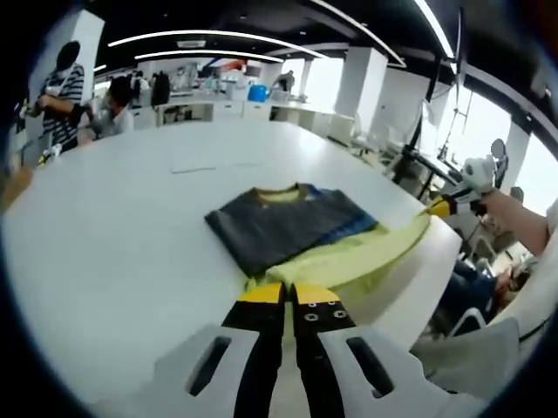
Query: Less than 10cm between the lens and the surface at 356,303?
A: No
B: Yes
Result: A
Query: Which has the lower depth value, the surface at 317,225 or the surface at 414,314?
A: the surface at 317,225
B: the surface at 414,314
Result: B
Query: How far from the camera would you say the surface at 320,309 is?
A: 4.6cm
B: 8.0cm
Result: B
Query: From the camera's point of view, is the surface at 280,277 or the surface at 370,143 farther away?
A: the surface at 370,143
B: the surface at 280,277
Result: A
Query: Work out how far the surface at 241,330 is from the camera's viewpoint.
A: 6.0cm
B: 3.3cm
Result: A
